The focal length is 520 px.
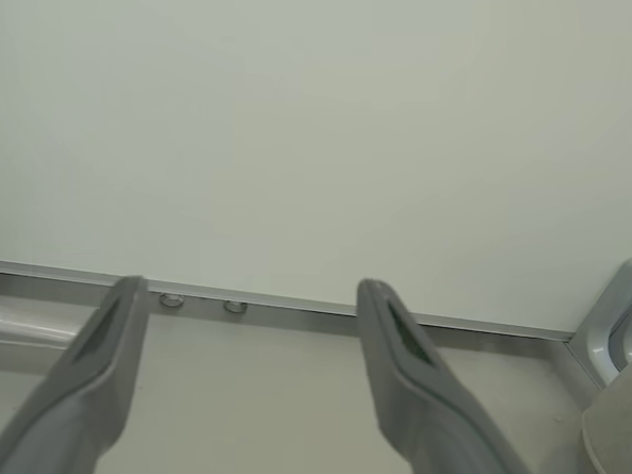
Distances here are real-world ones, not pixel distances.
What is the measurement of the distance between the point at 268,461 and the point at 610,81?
61.5cm

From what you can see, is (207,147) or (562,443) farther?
(562,443)

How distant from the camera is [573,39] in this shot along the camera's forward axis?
0.637 m

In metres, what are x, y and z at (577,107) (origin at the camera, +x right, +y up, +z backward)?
(0.315, 0.158, -0.684)

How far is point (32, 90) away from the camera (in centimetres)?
54.9

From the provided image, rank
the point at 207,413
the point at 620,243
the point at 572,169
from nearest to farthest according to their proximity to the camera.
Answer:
the point at 207,413
the point at 572,169
the point at 620,243

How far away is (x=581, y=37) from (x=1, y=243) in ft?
2.473

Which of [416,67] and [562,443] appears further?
[562,443]

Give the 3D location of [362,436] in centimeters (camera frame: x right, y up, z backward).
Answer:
(6.4, -26.6, -69.3)

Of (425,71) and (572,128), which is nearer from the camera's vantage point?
(425,71)

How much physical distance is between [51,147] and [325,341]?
497 millimetres

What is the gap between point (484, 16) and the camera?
1.982ft

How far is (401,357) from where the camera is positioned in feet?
0.282

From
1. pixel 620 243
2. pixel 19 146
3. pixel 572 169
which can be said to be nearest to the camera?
pixel 19 146

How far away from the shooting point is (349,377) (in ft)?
2.563

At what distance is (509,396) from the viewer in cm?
84.2

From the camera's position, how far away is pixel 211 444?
614 millimetres

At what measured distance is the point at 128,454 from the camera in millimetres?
567

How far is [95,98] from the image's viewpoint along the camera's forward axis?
0.568 meters

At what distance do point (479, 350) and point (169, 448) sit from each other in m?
0.565

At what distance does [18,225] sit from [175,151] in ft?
0.774

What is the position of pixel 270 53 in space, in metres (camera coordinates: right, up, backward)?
(-0.050, 0.203, -0.581)

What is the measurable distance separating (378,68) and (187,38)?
0.714ft
